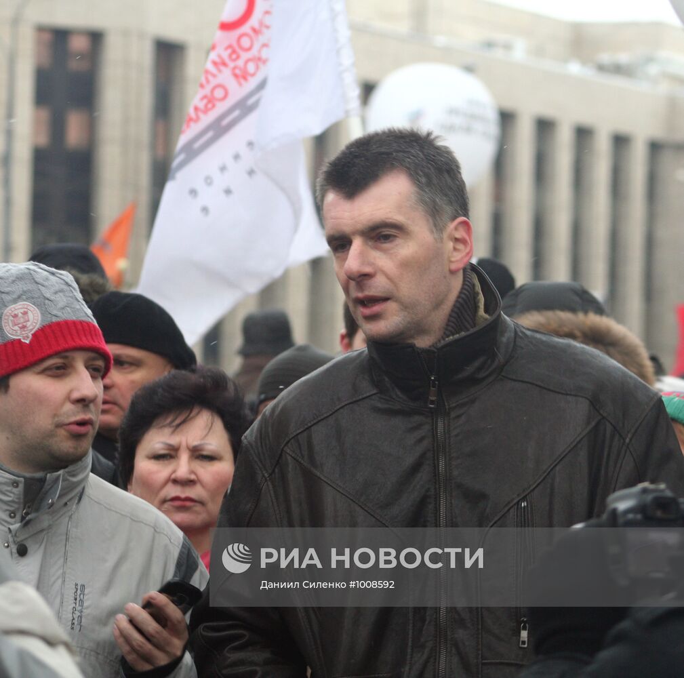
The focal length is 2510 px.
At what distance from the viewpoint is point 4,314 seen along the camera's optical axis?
20.5ft

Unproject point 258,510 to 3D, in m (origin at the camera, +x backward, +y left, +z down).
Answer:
(-5.71, 0.19, 0.39)

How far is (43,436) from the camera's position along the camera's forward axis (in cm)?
616

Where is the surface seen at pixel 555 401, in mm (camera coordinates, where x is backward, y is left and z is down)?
(-5542, -472, 137)

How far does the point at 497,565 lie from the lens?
5.36 meters

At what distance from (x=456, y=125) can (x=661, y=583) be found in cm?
2064

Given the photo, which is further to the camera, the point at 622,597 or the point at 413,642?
the point at 413,642

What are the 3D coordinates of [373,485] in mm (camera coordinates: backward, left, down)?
(-5498, -68, 320)

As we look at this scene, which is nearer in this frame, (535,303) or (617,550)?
(617,550)

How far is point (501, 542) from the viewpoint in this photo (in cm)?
537

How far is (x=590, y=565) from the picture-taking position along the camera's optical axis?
3882 mm

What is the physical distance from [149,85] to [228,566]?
223 feet

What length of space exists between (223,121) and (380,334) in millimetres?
5983

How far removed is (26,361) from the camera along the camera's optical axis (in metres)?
6.22

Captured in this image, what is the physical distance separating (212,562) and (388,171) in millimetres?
978

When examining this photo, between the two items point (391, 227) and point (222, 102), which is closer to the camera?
point (391, 227)

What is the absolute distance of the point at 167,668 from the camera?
19.3ft

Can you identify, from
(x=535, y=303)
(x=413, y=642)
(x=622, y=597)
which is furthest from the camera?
(x=535, y=303)

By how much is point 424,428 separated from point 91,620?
3.31ft

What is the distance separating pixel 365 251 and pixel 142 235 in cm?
6541

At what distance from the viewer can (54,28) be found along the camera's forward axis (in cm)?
7218

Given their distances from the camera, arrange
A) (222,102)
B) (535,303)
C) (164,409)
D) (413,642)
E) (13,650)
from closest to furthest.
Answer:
1. (13,650)
2. (413,642)
3. (164,409)
4. (535,303)
5. (222,102)

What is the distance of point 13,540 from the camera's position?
5.97m
